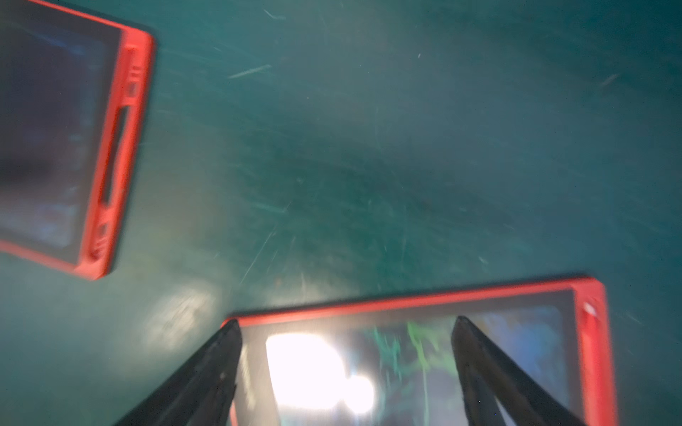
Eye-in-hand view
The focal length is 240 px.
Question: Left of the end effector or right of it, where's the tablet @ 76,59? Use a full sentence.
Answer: To grasp the tablet @ 76,59, the jaws have to slide left.

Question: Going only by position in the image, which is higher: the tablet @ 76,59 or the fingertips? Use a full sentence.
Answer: The tablet @ 76,59 is higher in the image.

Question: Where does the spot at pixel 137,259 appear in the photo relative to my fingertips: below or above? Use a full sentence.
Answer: The spot at pixel 137,259 appears above the fingertips in the photo.

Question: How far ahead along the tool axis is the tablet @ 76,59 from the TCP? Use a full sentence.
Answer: The forward offset of the tablet @ 76,59 from the gripper's fingertips along the gripper's pointing direction is 100 millimeters.

